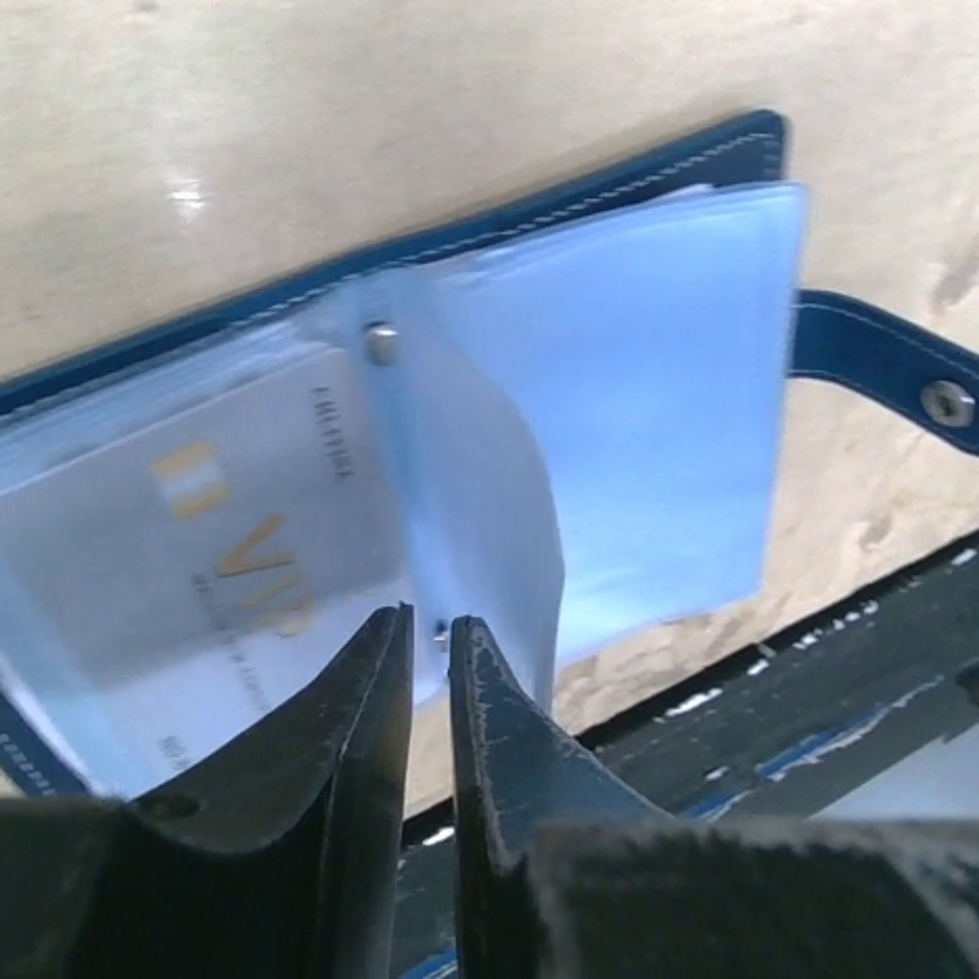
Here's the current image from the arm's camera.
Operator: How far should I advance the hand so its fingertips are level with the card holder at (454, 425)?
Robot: roughly 0.015 m
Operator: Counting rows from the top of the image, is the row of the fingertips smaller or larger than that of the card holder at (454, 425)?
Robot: larger
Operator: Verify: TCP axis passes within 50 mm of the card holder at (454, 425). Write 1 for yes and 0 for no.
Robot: 1
